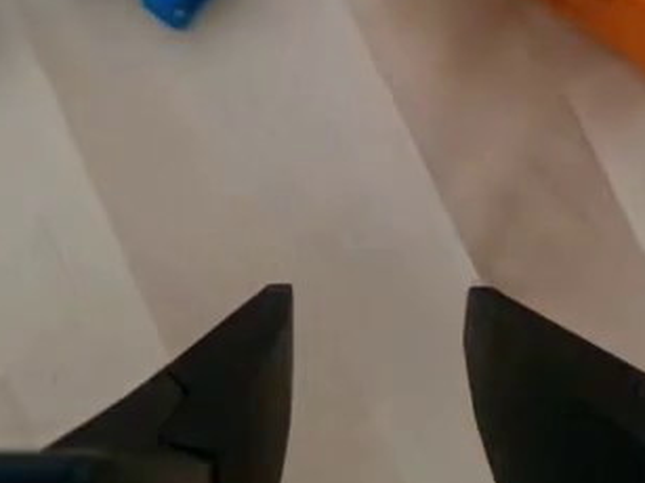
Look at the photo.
Q1. Does point (492, 448) appear deeper in the image than point (322, 196)?
A1. no

Q2. please estimate depth for point (465, 17)
A rough figure will do.
A2. 20 cm

Q3. How far does point (322, 196) sit from point (97, 269)? A rough figure will do.
A3. 7 cm

Q4. How far does the camera sit from point (370, 372)? A rough figure will do.
A4. 20 cm

Q5. Quick one: depth of point (97, 269)? A rough figure will do.
A5. 20 cm

Q6. What's the depth of point (9, 446) in this frame? A rough figure will do.
A6. 20 cm

